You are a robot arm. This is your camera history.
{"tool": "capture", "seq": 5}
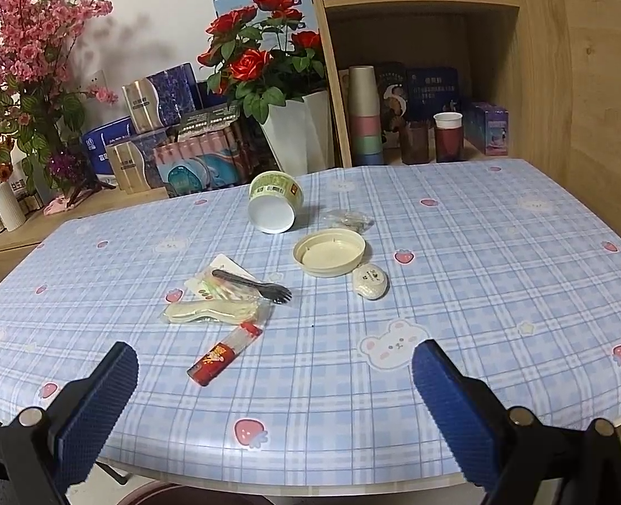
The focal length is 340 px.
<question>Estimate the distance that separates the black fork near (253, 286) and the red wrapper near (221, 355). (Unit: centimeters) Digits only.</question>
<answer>10.7</answer>
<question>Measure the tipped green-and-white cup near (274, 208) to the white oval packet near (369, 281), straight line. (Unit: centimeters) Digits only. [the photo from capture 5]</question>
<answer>19.5</answer>
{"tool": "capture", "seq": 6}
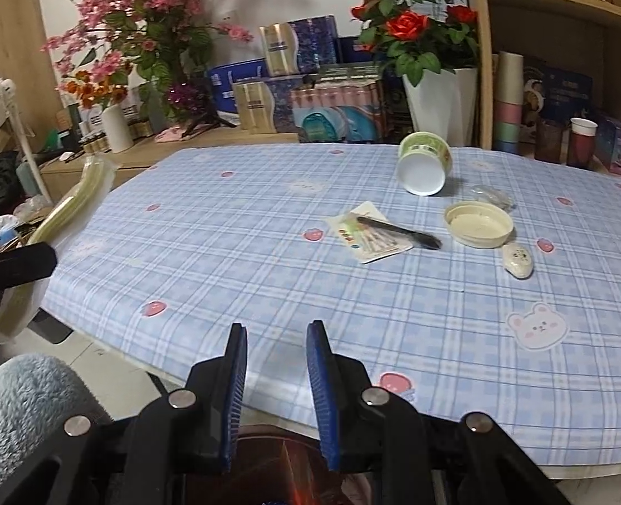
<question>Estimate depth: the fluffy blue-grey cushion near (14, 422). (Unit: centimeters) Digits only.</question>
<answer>20.8</answer>
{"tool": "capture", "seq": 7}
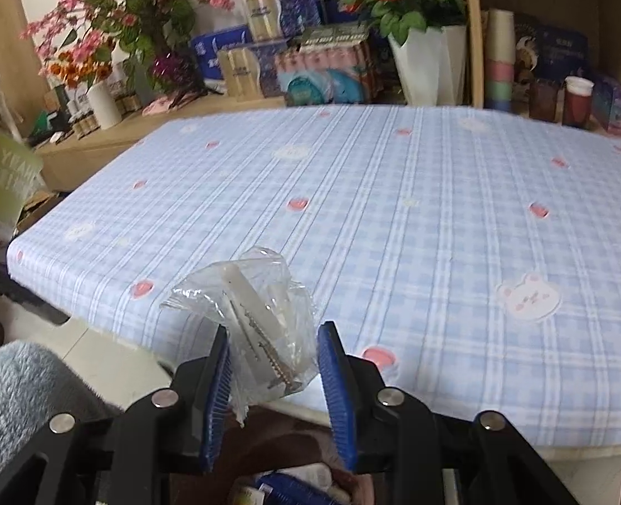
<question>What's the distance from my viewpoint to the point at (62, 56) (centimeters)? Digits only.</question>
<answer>92.0</answer>
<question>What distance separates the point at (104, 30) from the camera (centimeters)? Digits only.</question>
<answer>70.5</answer>
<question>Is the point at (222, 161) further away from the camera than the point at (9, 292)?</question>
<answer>No.</answer>
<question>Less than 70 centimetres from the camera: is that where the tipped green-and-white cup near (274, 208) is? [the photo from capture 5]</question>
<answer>Yes.</answer>
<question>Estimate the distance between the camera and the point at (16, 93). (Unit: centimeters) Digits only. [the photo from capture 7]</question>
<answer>125.7</answer>
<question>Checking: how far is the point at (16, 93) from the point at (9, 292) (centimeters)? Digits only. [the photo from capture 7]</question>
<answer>120.2</answer>
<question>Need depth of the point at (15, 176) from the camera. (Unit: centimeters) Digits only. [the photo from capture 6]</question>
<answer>131.8</answer>
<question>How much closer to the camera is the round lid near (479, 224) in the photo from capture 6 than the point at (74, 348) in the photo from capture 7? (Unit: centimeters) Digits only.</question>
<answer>50.5</answer>
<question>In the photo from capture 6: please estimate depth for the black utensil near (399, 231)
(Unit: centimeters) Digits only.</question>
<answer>39.4</answer>
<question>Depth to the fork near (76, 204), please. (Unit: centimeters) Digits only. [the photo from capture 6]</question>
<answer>14.6</answer>
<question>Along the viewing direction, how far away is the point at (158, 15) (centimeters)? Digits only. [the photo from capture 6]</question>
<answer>85.7</answer>
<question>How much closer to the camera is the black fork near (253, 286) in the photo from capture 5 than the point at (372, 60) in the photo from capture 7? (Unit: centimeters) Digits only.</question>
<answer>28.9</answer>
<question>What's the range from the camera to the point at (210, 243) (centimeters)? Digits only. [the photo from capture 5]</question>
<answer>52.7</answer>
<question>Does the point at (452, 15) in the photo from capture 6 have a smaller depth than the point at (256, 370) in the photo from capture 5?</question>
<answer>No.</answer>
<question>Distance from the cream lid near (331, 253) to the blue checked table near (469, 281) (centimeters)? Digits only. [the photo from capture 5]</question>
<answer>18.0</answer>
